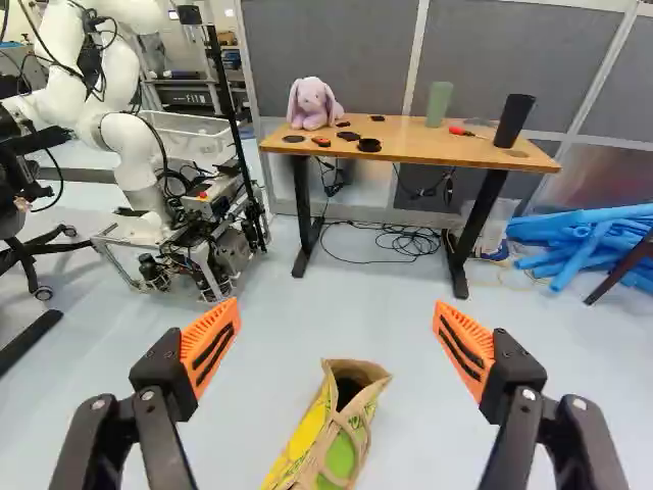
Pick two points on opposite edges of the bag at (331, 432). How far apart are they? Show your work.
True size ≈ 20.4 cm
Edge pixels: (302, 418), (368, 450)
Size in the image = √((368 - 302)² + (450 - 418)²) = 73 px
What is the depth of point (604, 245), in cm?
117.4
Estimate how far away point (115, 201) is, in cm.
189.9
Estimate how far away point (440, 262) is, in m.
1.35
